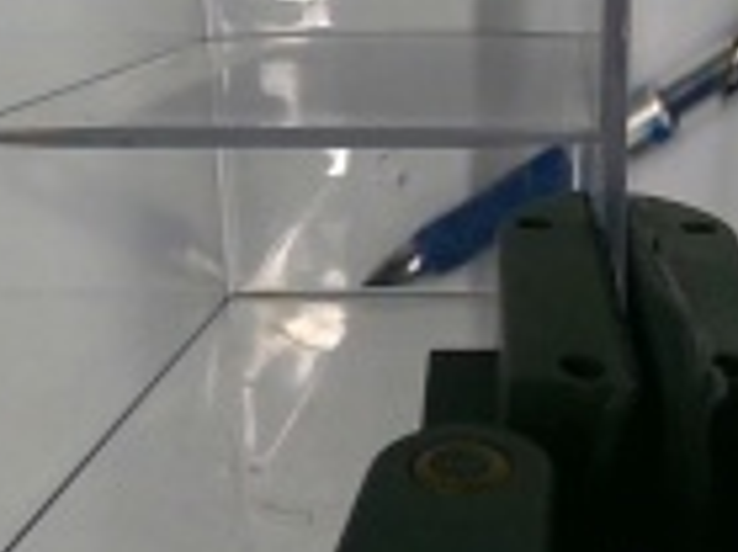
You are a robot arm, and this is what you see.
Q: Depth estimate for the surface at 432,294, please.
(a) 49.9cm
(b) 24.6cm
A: b
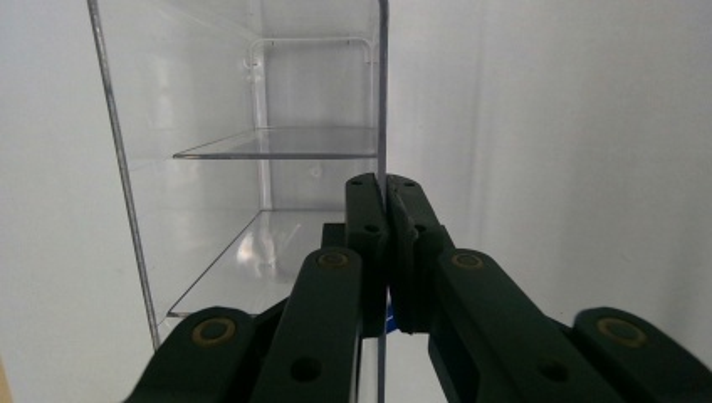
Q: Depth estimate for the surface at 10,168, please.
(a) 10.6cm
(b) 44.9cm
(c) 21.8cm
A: c
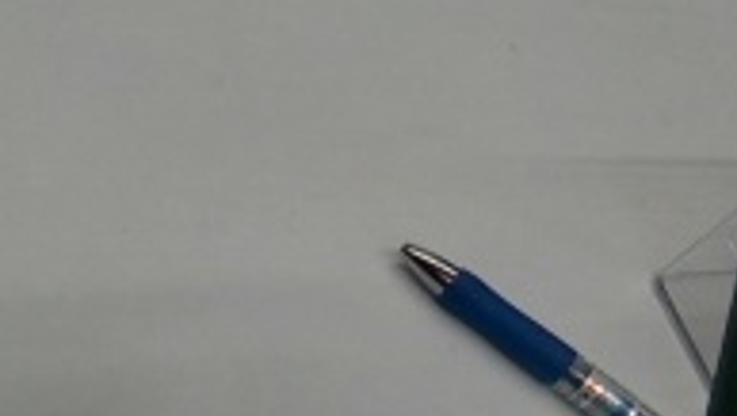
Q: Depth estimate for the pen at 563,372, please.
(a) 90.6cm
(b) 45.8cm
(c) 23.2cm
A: c
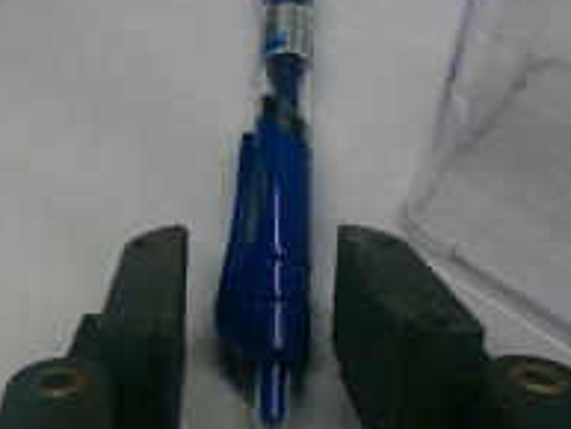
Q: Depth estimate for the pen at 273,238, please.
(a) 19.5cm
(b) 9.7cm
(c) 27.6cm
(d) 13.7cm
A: b
